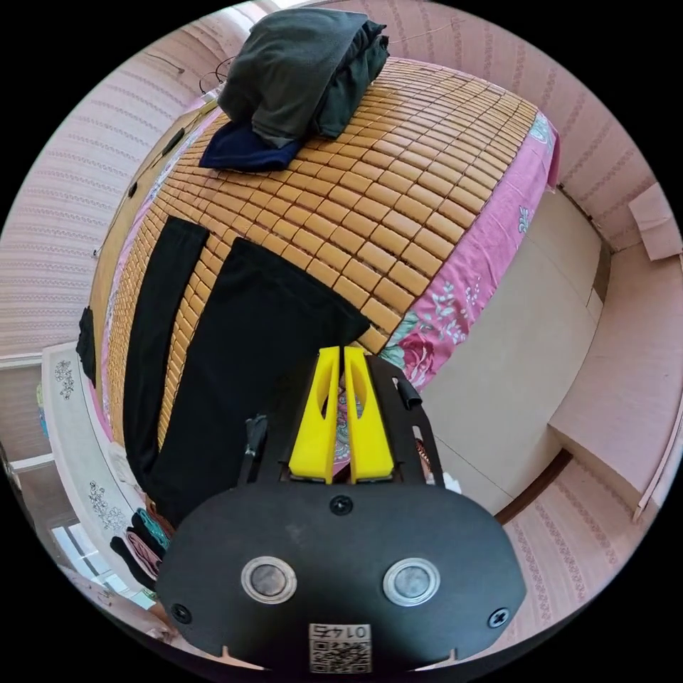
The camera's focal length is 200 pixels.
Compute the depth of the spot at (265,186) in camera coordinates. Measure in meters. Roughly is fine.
~0.24 meters
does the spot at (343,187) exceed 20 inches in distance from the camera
No
